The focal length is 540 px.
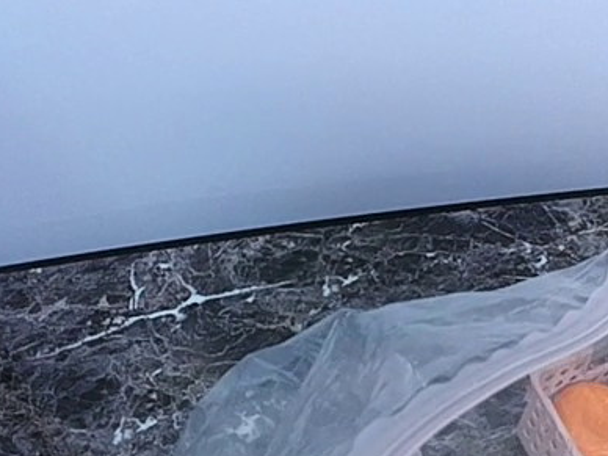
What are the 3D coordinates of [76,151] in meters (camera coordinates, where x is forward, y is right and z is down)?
(0.551, -0.249, -0.086)

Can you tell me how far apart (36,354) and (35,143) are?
0.226 meters

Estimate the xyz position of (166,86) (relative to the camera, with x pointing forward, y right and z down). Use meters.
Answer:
(0.524, -0.139, -0.144)

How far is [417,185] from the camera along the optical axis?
642 millimetres

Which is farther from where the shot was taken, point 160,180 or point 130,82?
point 160,180

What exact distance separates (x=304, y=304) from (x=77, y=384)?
9.43 inches

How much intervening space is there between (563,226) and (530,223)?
0.142 ft

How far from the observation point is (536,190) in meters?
0.671

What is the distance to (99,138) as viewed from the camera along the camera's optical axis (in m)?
0.547

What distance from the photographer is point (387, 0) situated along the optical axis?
497 mm

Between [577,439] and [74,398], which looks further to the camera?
[74,398]

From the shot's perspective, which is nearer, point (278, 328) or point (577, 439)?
point (577, 439)

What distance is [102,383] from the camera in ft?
1.548

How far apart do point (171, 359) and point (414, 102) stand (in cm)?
36.9

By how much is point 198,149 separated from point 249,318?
0.192m

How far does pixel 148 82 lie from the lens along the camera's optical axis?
51.7 centimetres

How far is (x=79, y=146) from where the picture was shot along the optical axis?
0.548 m

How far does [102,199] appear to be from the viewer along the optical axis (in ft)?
1.945

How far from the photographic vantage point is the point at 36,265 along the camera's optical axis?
1.979 ft

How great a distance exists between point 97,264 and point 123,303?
0.078 meters

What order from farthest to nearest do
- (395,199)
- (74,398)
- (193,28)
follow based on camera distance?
1. (395,199)
2. (193,28)
3. (74,398)

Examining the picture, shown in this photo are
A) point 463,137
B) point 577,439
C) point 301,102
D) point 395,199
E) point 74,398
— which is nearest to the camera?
point 577,439

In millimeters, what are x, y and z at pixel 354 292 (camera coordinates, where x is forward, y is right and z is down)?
(544, 52, 65)
